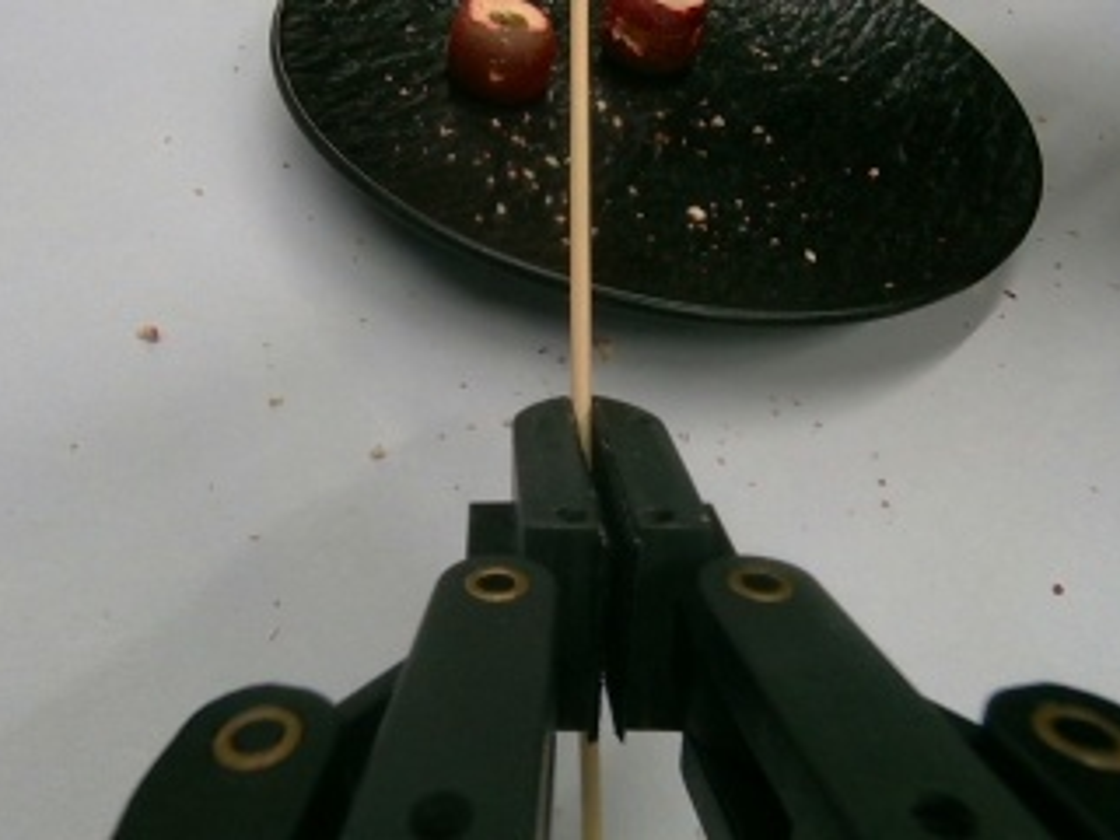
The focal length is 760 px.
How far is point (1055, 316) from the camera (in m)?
0.196
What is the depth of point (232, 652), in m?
0.123
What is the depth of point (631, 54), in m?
0.220
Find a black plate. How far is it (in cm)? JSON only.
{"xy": [817, 173], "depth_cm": 20.5}
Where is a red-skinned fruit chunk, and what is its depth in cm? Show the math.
Position in the image: (502, 40)
Edge pixels: (449, 52), (554, 52)
Size in pixels = 554 − 449 = 105 px
True size ≈ 2.8 cm
Distance from the camera = focal length × true size / size in pixels = 760 × 2.8 / 105 = 20.3 cm
